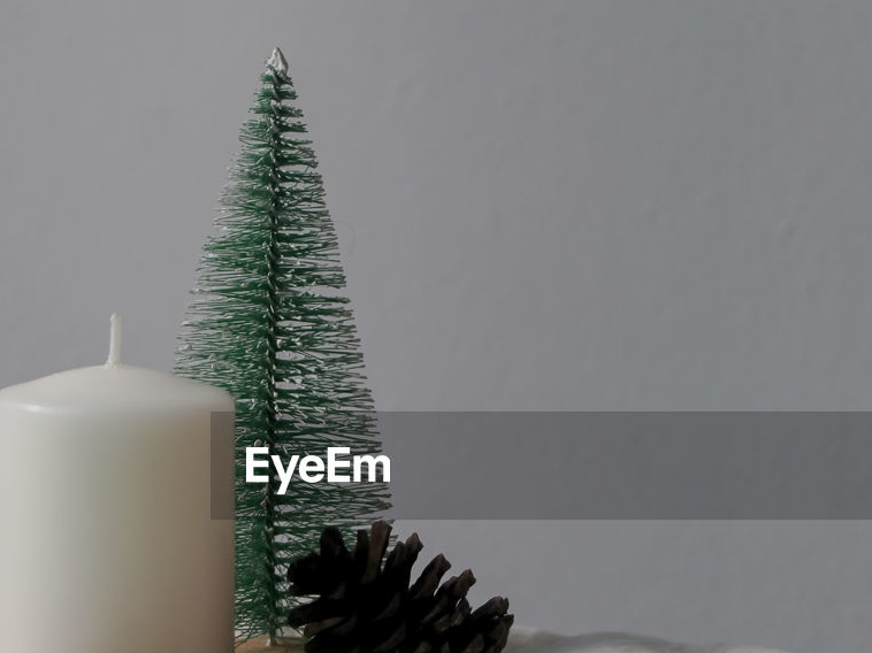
Input: how wide the green bristle tree located at (282, 348) is in inches? Answer in JSON.
Output: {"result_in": 2}
Input: longest dimension the green bristle tree located at (282, 348)
Use inches. Answer in JSON.
Output: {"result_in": 7}
Input: Depth check: which is nearer the camera, the green bristle tree located at (282, 348) or the white pillar candle located at (112, 536)? Answer in JSON.
Output: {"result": "white pillar candle"}
